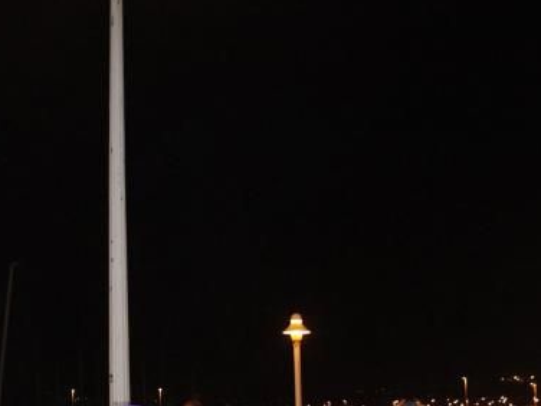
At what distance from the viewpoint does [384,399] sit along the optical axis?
52989 millimetres

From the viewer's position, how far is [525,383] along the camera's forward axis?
147 feet

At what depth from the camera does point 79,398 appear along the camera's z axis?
163ft

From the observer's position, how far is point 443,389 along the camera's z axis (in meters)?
47.8
